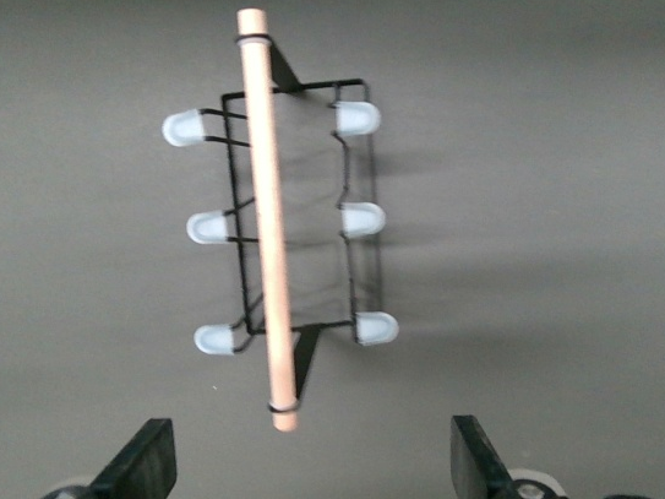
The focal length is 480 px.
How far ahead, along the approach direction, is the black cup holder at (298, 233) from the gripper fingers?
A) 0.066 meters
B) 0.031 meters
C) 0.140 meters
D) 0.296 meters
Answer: D
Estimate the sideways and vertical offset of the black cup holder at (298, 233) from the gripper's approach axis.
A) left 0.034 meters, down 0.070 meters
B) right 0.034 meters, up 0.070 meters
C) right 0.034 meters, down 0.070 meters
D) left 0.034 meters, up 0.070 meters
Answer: D
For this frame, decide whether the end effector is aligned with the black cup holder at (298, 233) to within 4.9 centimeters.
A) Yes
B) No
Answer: B
